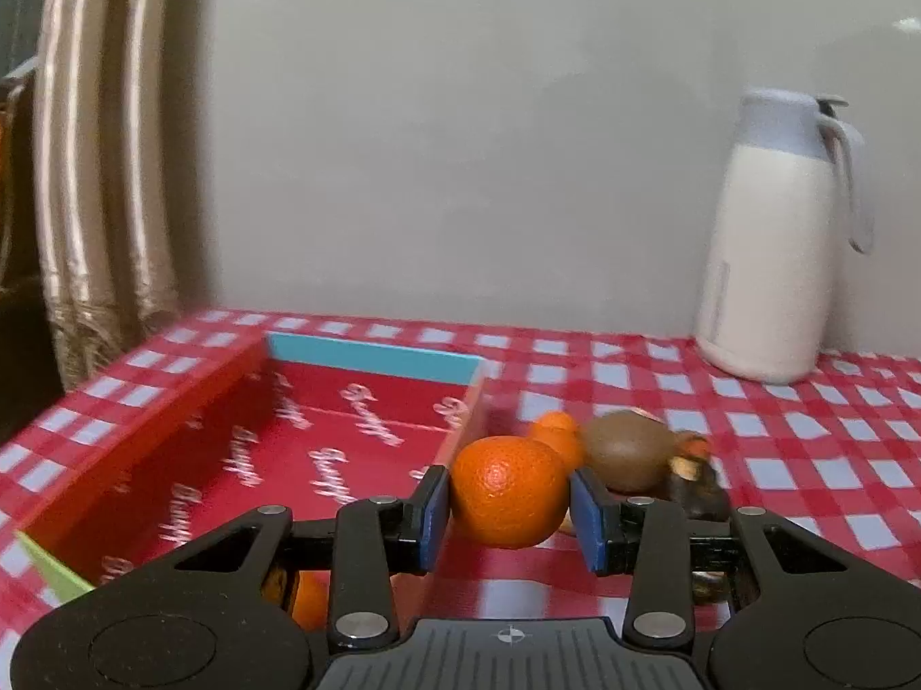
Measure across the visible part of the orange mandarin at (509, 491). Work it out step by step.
Real span ≈ 3.2 cm
Endpoints: (509, 436), (509, 549)
Apparent span = 549 - 436 = 113 px
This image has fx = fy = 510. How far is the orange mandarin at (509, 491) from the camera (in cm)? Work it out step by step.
Distance = focal length * real span / apparent span = 510 * 3.2 / 113 = 14.4 cm
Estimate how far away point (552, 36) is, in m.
0.45
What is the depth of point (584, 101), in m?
0.47
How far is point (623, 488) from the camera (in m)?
0.28
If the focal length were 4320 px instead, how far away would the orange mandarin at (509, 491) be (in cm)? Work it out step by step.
Distance = focal length * real span / apparent span = 4320 * 3.2 / 113 = 122.3 cm
